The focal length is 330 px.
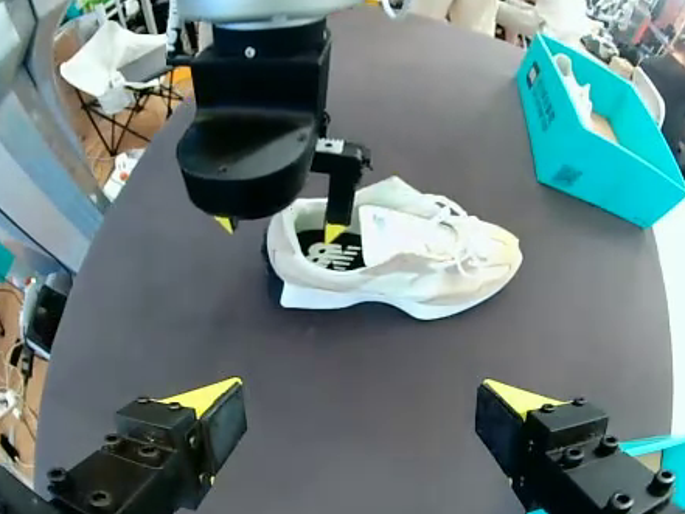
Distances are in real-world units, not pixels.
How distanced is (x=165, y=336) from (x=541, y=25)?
245.0 cm

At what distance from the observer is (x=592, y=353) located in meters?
0.342

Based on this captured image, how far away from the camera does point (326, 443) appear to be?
11.62 inches

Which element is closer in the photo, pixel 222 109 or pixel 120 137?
pixel 222 109

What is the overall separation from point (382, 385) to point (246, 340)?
0.155 metres

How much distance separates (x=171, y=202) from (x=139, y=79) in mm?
1276

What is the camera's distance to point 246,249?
38.5 cm

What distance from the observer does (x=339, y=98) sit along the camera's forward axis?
0.516m

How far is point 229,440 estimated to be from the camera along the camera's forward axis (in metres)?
0.090

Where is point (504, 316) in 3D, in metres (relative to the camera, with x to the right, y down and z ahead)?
(0.199, 0.072, 0.363)

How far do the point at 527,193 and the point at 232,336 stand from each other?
469mm

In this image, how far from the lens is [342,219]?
0.856 feet

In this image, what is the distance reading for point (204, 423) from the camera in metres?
0.076

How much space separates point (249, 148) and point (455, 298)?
10.34 inches

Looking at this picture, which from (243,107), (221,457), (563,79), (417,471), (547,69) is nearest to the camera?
(221,457)

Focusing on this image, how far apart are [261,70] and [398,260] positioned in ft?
0.626

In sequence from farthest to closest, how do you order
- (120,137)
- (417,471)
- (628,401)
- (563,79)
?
(120,137) → (563,79) → (628,401) → (417,471)

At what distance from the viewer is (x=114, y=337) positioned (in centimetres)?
32.4

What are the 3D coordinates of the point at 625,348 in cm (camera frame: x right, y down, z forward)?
(42.9, 13.8, 34.4)

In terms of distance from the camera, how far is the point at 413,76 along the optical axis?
22.25 inches

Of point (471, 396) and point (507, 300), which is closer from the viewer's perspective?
point (471, 396)

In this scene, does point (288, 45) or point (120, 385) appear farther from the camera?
point (120, 385)

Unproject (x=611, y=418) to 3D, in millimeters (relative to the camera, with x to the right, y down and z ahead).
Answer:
(374, 226, 299)
